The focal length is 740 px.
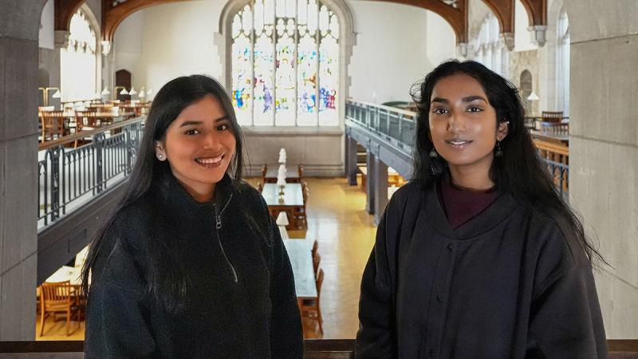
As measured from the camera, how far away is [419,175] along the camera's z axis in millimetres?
1629

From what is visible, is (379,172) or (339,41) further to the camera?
(339,41)

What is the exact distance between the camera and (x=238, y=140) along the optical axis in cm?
157

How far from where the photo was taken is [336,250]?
11883 millimetres

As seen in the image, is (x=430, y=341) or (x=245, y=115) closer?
(x=430, y=341)

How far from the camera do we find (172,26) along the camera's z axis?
19969 millimetres

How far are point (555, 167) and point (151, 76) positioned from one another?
1591 centimetres

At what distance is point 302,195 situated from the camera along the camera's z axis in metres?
14.2

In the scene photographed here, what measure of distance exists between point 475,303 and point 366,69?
19110 millimetres

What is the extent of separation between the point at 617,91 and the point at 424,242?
206cm

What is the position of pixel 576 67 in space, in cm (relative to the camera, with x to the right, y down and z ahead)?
(123, -54, 353)

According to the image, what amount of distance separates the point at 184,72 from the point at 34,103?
54.6 feet

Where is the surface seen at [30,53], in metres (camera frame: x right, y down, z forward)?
(-1.39, -0.61, 3.56)

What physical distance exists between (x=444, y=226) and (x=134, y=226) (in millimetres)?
614

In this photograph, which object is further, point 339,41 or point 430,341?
point 339,41

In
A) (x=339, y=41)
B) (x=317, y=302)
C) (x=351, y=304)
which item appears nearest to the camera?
(x=317, y=302)

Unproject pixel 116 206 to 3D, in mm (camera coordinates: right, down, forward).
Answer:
(-395, 52, 1434)

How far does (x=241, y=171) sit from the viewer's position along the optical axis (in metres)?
1.64

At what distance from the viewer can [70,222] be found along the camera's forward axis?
6059 millimetres

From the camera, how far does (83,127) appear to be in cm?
1145

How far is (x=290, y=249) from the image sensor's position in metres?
9.37

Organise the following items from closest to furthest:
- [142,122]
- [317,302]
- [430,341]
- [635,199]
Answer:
[430,341]
[635,199]
[317,302]
[142,122]

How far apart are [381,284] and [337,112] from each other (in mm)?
19131
